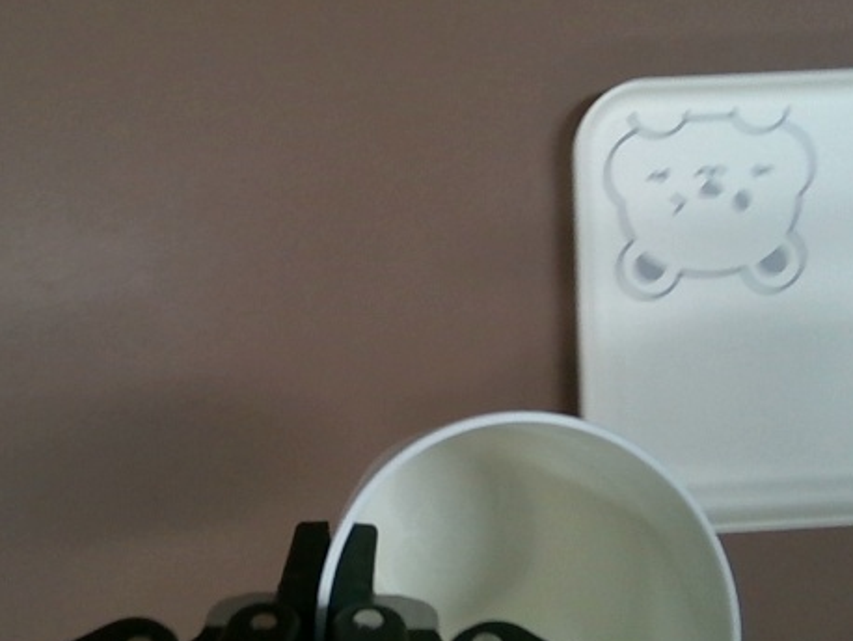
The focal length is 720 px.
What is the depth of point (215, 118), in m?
0.348
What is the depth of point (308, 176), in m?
0.351
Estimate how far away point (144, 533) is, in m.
0.366
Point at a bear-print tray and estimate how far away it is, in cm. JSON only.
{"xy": [771, 220], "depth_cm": 35.3}
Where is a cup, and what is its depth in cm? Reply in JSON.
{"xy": [535, 522], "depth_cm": 20.5}
